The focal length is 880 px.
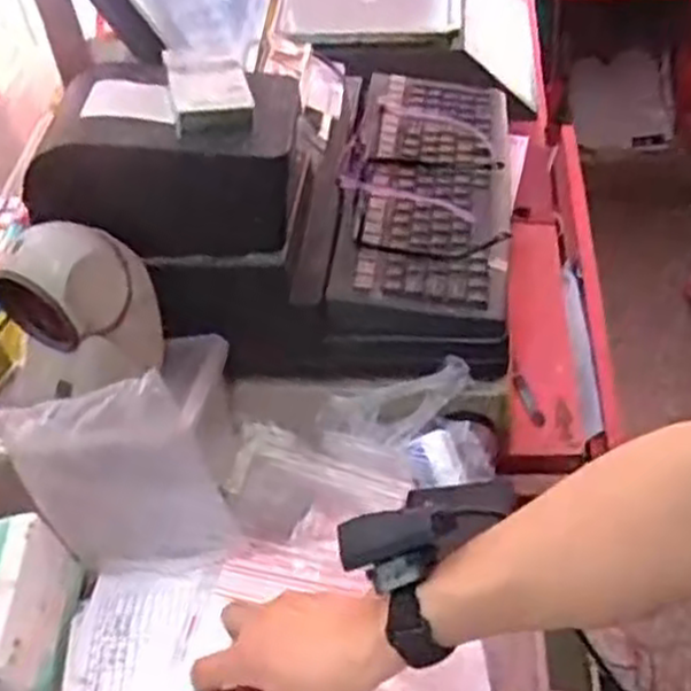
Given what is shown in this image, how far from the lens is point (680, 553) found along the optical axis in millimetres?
433

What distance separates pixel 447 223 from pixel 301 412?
0.229 meters

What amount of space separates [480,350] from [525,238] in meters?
0.402

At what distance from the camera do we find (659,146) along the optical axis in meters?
2.336

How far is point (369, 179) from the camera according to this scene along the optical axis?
0.858 m

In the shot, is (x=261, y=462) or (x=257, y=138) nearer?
(x=257, y=138)

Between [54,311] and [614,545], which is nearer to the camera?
[614,545]

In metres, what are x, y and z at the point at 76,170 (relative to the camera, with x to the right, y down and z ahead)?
(-0.202, -0.133, 0.673)

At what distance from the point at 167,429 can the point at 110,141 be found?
23.2 cm

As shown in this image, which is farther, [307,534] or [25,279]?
[307,534]

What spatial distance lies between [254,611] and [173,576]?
14.1 cm

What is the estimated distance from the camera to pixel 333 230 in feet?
2.659

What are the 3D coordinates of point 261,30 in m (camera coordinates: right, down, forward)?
(-0.089, -0.335, 0.928)

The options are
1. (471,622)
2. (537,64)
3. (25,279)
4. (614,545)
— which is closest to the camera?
(614,545)

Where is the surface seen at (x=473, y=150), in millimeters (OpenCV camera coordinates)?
(136, -207, 918)

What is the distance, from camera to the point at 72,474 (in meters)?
0.648

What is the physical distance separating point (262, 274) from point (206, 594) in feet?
0.844

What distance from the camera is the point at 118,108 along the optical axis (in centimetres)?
73.3

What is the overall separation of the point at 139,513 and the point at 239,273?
20.6 cm

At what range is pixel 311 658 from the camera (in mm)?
548

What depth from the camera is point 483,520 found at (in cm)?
52.9

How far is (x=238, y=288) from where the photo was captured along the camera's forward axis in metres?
0.752

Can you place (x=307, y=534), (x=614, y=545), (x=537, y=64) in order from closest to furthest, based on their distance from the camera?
(x=614, y=545)
(x=307, y=534)
(x=537, y=64)
